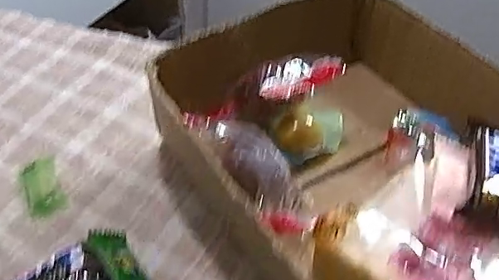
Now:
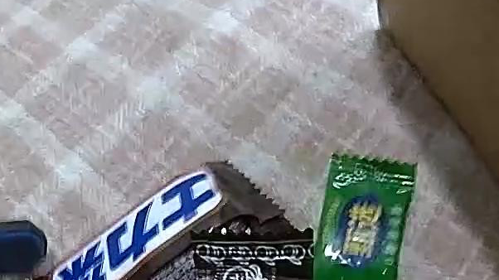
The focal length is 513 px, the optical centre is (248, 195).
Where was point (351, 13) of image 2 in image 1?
[147, 137]
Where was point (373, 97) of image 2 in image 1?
[153, 182]
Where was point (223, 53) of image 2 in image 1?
[75, 165]
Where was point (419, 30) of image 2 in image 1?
[175, 147]
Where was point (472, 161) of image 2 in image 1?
[203, 211]
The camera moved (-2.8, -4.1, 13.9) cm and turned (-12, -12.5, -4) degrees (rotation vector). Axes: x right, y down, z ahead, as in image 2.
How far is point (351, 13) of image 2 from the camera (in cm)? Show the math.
Match in image 1: (147, 137)
Lens distortion: too large to triangulate
Depth ≈ 18.0 cm
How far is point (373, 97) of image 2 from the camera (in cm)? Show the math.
Match in image 1: (153, 182)
Lens distortion: small
With the camera's turn undone = (153, 182) rotated by (12, 12.5, 4) degrees = (270, 70)
Disparity in x = 270 - 373 = -103 px
Pixels from centre = 270 - 248 = 22 px
Depth = (focal length · move right - pixels from centre · move ahead) / disparity = (513 · (-2.8) - 22 · 13.9) / (-103) = (-1436.4 - 305.8) / (-103) = -1742.2 / (-103) = 16.9 cm
